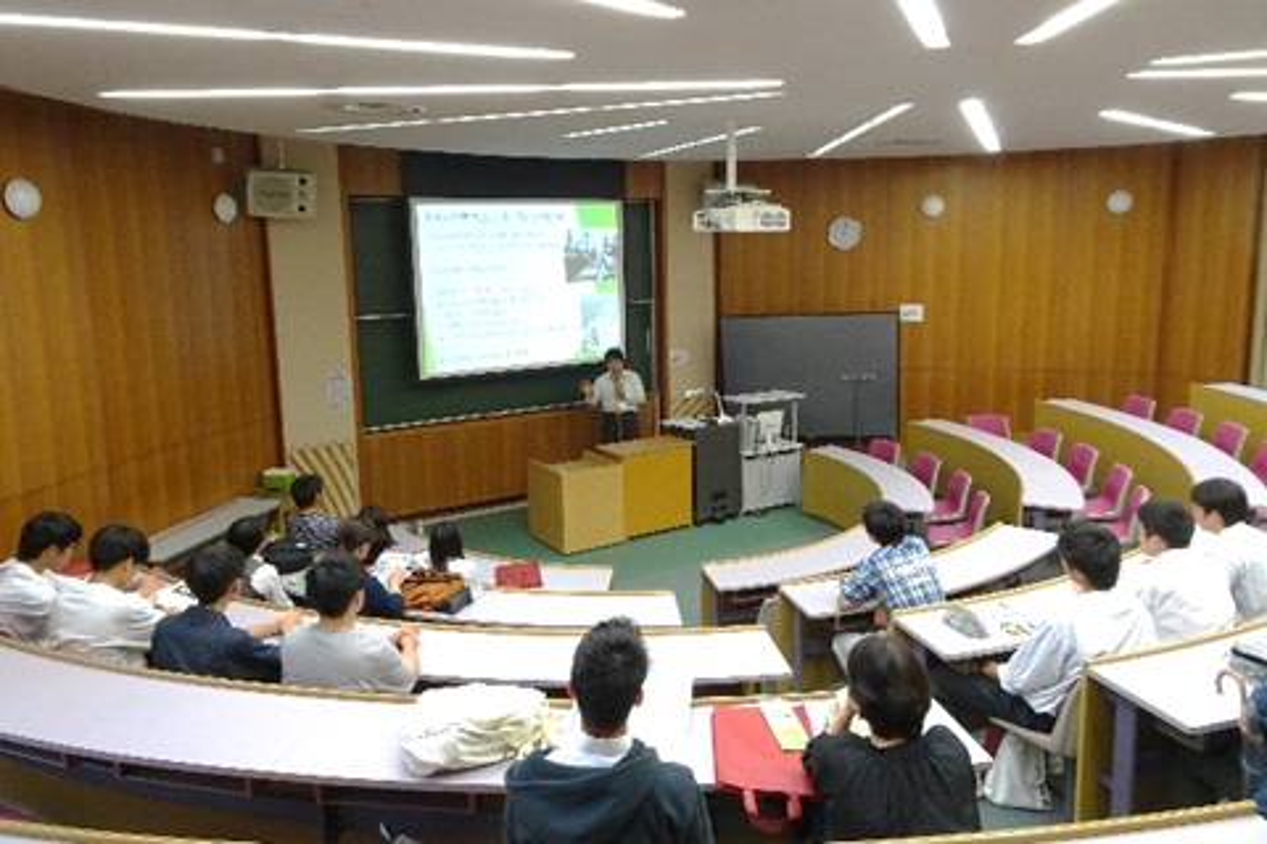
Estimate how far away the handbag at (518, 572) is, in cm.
551.2
